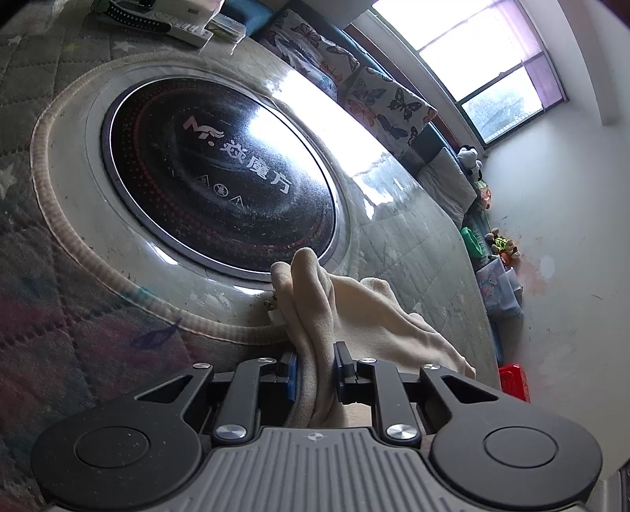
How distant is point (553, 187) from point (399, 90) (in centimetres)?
170.7

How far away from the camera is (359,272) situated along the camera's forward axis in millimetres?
273

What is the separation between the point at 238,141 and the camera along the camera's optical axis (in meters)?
0.238

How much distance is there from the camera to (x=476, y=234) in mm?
2246

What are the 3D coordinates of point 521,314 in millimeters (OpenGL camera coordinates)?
(1577, -283, -1824)

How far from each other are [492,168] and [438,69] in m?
1.204

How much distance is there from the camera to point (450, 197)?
2144mm

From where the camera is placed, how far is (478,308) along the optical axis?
0.566 m

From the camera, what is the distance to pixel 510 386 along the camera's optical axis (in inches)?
56.11

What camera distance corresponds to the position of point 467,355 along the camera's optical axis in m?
0.398

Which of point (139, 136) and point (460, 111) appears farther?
point (460, 111)

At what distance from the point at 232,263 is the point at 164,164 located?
8.7 centimetres

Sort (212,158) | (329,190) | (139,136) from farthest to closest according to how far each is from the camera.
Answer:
(329,190)
(212,158)
(139,136)

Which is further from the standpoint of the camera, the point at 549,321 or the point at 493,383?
the point at 549,321

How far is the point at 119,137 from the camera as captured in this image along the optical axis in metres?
0.149

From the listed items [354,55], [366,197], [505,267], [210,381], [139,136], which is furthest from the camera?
[505,267]

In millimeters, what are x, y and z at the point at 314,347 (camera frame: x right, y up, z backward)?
(-1, -34, -141)

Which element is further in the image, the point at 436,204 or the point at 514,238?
the point at 514,238

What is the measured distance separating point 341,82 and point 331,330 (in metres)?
1.916

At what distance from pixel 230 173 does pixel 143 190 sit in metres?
0.079

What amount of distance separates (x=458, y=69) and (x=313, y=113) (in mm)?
2862

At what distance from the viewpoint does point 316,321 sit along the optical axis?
14.5cm

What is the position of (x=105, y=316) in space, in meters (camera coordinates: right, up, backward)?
(-0.098, -0.018, -0.108)
